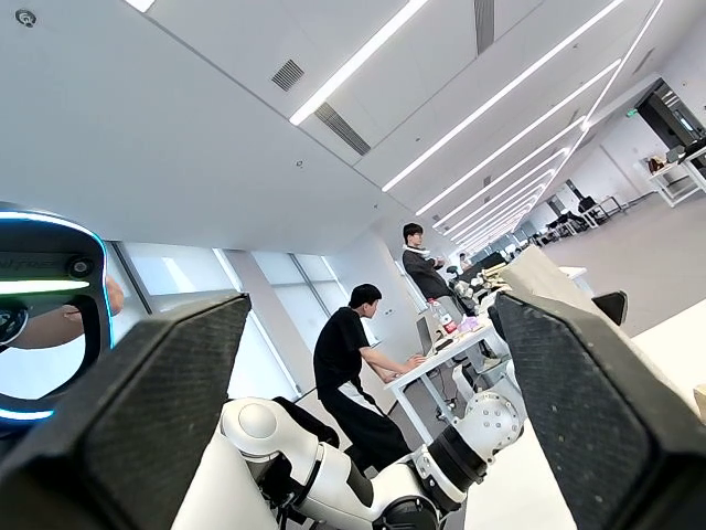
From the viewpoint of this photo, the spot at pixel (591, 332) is 6.5 centimetres away.
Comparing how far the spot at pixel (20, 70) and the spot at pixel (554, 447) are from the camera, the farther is the spot at pixel (20, 70).
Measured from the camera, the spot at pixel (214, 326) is 8.0 centimetres away.
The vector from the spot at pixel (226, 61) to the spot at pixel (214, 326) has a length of 216.5 centimetres.
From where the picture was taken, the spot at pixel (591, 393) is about 6.0 centimetres away.
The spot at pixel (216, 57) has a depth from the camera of 172.1 centimetres.
